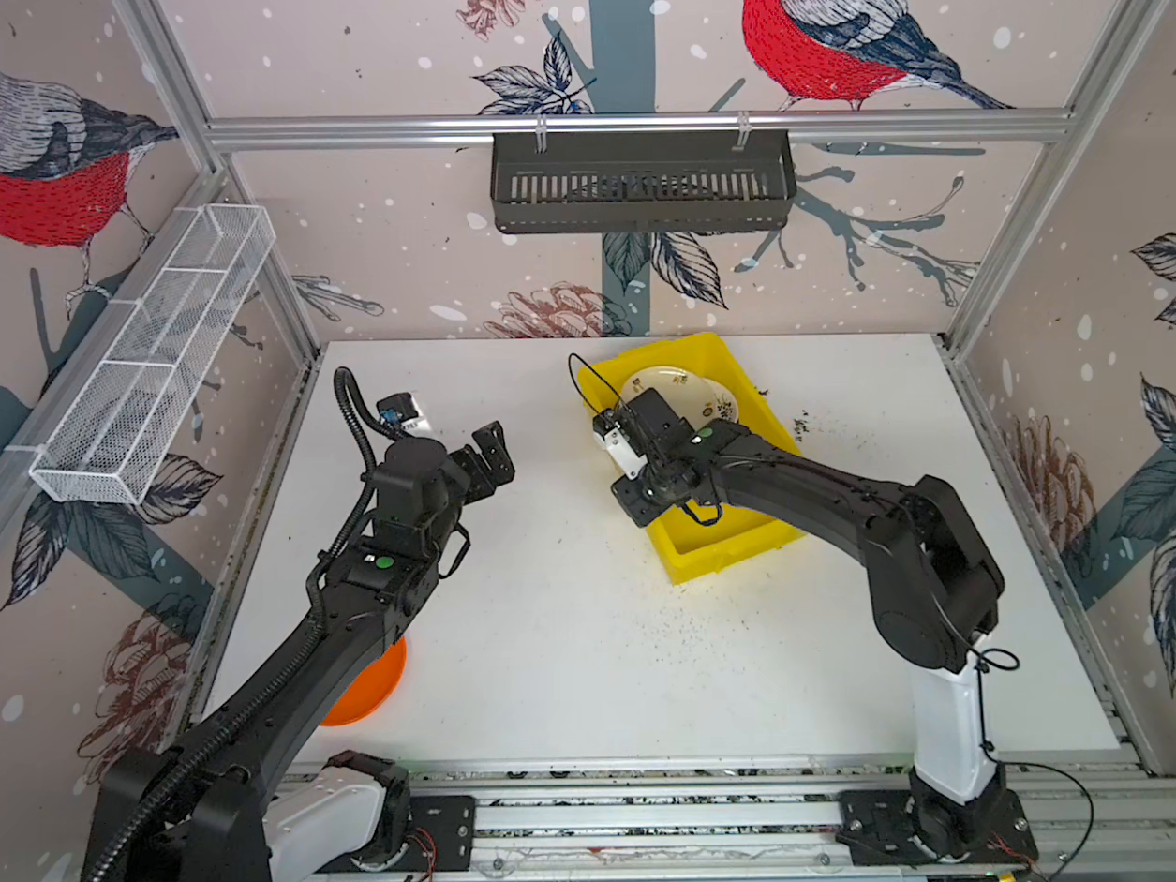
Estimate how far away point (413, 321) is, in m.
1.264
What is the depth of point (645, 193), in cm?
109.2
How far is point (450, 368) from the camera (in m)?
1.235
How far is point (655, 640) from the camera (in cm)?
89.0
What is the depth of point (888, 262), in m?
1.180
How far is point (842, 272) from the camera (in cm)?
120.3
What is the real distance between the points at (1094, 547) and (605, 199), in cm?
86.5
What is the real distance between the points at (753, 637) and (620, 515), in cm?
24.6
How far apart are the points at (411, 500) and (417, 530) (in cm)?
3.2
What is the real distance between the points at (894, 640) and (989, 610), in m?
0.078
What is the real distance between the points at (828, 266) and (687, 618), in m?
0.652
